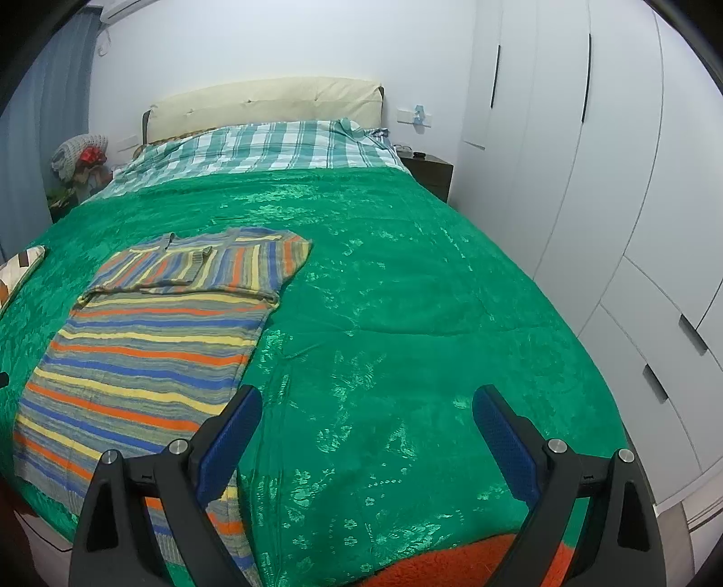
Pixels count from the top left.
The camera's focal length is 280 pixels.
From the camera's viewpoint, the closer of point x=471, y=440 and the cream headboard at x=267, y=102 is point x=471, y=440.
From the viewpoint, point x=569, y=196 is farther than point x=362, y=182 by approximately 0.15 m.
The estimated depth of point x=140, y=202 from the camera is 0.67 m.
